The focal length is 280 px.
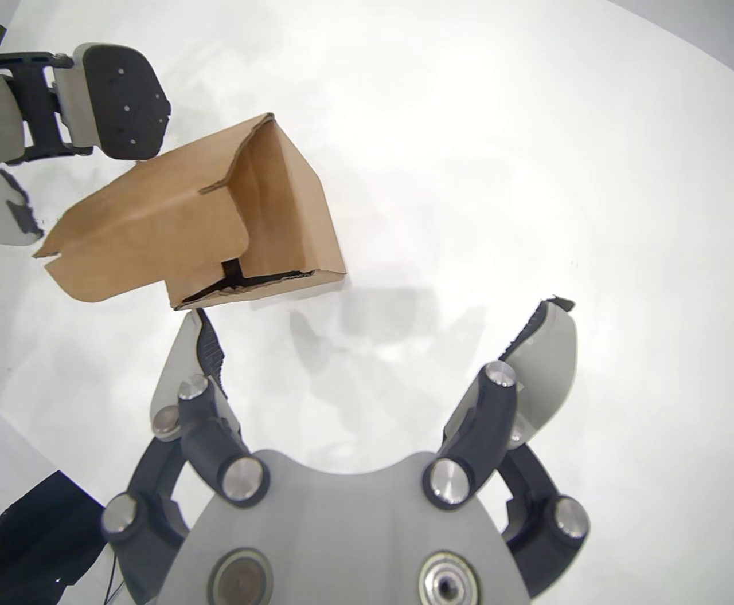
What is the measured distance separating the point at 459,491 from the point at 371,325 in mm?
154

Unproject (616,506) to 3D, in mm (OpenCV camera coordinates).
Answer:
(198, 167, 186)

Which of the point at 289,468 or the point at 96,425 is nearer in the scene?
the point at 289,468

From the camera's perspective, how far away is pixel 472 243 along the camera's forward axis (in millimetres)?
194

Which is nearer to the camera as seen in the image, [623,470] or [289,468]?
[289,468]

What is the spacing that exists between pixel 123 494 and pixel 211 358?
0.146ft

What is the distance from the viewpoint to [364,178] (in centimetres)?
20.2

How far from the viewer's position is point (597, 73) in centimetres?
17.6

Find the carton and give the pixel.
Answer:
[189,228]

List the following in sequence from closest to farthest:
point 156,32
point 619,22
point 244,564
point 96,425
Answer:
point 244,564
point 619,22
point 156,32
point 96,425

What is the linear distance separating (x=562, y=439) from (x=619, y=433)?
1.65 inches

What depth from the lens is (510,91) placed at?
0.607ft

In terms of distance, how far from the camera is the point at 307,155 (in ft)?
0.680

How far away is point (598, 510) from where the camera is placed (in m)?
0.188

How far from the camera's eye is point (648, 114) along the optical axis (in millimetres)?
172

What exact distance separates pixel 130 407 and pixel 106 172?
0.216 m

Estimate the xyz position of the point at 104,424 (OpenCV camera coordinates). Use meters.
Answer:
(-0.247, 0.133, 0.250)

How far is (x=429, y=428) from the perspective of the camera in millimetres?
205
